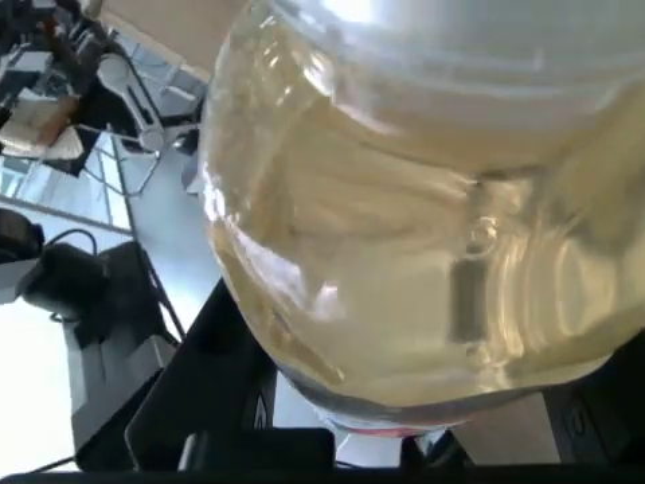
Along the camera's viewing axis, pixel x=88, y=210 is 285.0 cm out.
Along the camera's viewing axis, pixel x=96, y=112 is 254.4 cm out.
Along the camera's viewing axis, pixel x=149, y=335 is 51.7 cm out.
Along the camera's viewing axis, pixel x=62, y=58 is 143.6 cm out.
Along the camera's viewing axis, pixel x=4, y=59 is 135.3 cm out.
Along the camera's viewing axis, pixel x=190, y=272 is 213.7 cm out.
